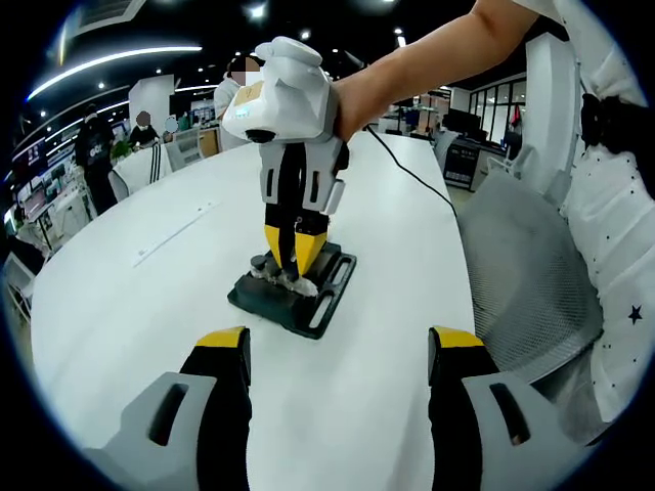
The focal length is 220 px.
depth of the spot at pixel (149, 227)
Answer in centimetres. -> Maybe 41.1 centimetres.
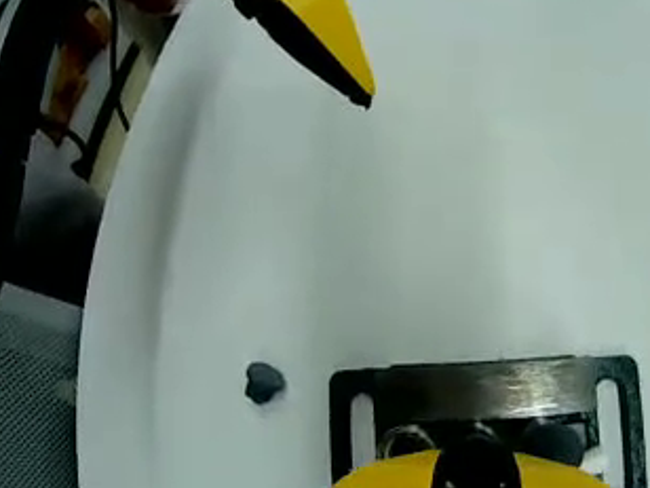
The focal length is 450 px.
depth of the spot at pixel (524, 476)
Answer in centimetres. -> Maybe 8.5 centimetres.
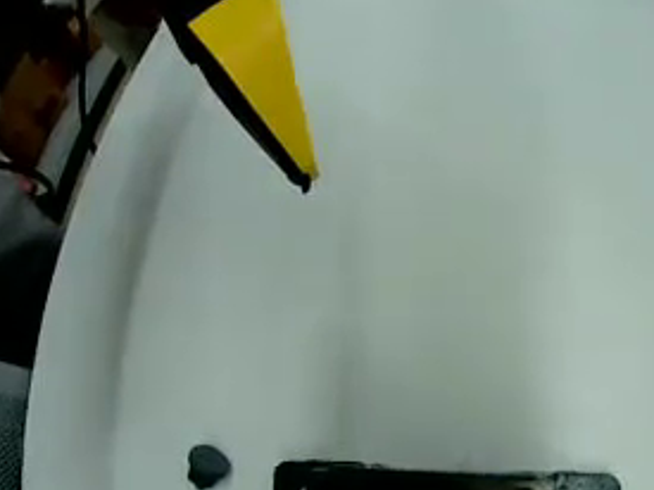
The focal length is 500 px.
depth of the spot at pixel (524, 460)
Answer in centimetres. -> Maybe 16.7 centimetres.
